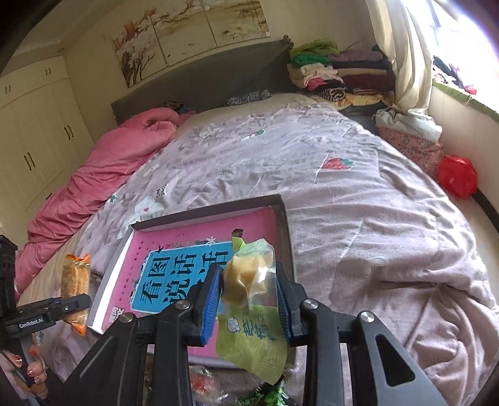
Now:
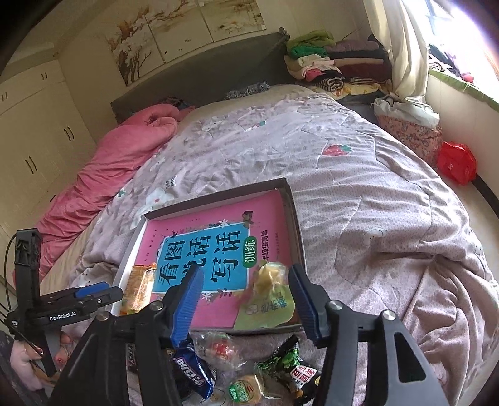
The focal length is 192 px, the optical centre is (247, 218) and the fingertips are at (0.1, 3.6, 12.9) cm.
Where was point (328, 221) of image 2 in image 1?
[325, 246]
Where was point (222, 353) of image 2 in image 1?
[200, 387]
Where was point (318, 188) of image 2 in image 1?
[316, 206]
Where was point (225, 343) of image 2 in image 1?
[203, 377]
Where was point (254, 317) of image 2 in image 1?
[236, 342]
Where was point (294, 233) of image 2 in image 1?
[287, 257]
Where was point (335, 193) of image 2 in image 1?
[334, 212]
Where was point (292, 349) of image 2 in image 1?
[276, 387]
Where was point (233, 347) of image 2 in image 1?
[212, 382]
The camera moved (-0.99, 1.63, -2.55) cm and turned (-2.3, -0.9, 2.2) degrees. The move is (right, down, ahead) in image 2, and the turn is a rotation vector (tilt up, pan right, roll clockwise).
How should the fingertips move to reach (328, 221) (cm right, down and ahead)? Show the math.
Match in image 1: (325, 246)
Lens distortion: too large to triangulate
Depth ~ 23.5 cm
Right of the camera ~ 10.6 cm
Down from the camera ~ 0.4 cm
From the fingertips = (right, down, depth) - fingertips = (10.6, 0.4, 23.5) - (0.1, 3.6, 12.9) = (10.5, -3.2, 10.6) cm
Between the fingers? no
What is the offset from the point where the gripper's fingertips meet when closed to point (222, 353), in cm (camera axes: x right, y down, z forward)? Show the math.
Match in image 1: (200, 387)
Lens distortion: too large to triangulate
Depth ~ 14.3 cm
Right of the camera ~ -2.3 cm
Down from the camera ~ 12.4 cm
From the fingertips = (right, down, depth) - fingertips = (-2.3, 12.4, 14.3) - (0.1, 3.6, 12.9) = (-2.4, 8.8, 1.4) cm
Between the fingers? no
